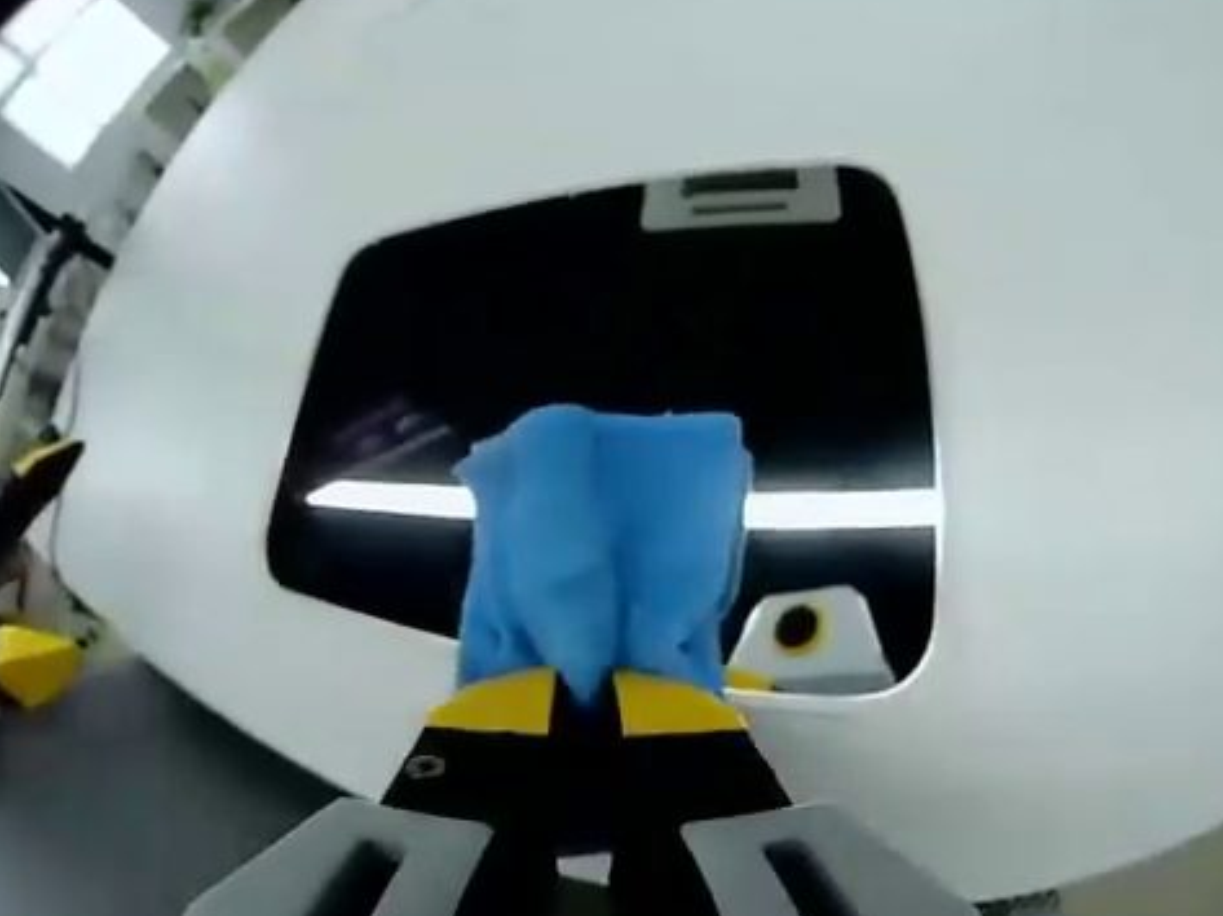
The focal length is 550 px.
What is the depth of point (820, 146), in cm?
16.2
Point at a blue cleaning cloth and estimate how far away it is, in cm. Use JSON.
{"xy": [606, 544], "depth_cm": 11.1}
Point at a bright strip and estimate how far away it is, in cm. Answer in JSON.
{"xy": [771, 508], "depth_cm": 12.6}
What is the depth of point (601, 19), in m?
0.249
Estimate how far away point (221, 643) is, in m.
0.199
